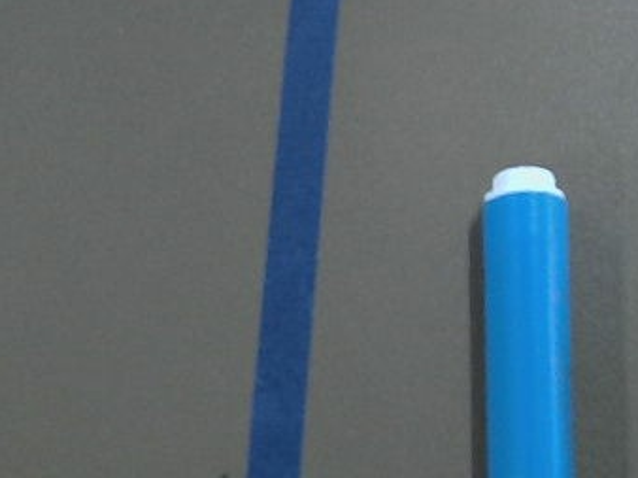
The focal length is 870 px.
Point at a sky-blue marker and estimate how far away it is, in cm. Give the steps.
Pixel: (531, 467)
Edge pixels: (489, 459), (570, 457)
Span in pixels = sqrt((570 - 489)^2 + (459 - 457)^2) = 81 px
Actual span: about 1.4 cm
Distance from the camera = focal length * actual span / span in pixels = 870 * 1.4 / 81 = 15.0 cm
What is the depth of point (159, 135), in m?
0.176
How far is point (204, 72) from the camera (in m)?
0.178
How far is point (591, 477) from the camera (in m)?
0.164
